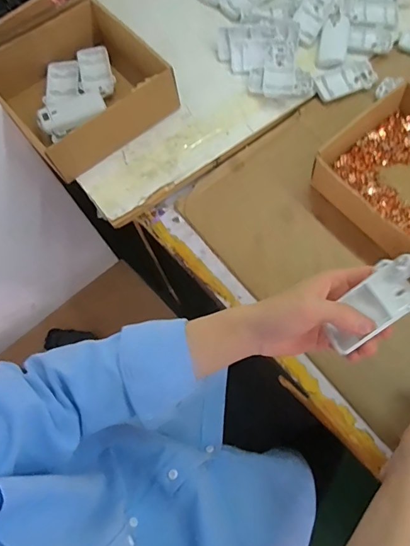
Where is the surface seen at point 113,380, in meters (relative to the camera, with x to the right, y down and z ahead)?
(-0.087, 0.105, 0.397)

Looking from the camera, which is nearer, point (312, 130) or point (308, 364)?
point (308, 364)

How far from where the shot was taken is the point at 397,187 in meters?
0.539

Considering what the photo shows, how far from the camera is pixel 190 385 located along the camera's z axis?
0.409 m

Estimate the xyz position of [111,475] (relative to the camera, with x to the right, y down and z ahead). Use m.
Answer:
(-0.108, 0.239, 0.477)

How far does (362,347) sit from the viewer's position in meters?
0.324

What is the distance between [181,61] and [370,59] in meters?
0.298

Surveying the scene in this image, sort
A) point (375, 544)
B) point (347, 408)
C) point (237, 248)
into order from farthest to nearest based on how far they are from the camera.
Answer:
point (237, 248) → point (347, 408) → point (375, 544)

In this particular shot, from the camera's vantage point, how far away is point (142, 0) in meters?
0.739

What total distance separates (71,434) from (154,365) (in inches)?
4.08

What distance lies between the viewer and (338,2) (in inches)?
26.20

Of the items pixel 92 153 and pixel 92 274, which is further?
pixel 92 274

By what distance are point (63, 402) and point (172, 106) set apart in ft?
1.418

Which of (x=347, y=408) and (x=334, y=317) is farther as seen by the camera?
(x=347, y=408)

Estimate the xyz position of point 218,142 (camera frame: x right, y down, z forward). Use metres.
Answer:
(0.022, -0.186, 0.594)

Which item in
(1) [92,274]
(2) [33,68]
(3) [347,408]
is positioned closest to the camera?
(3) [347,408]

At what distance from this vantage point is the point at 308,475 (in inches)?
20.16

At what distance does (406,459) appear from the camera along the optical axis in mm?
367

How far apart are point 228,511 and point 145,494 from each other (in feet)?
0.321

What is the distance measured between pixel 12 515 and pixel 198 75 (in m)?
0.616

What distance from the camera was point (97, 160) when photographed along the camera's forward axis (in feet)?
1.955

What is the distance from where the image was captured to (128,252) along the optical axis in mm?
997

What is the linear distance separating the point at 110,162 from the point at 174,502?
1.474ft
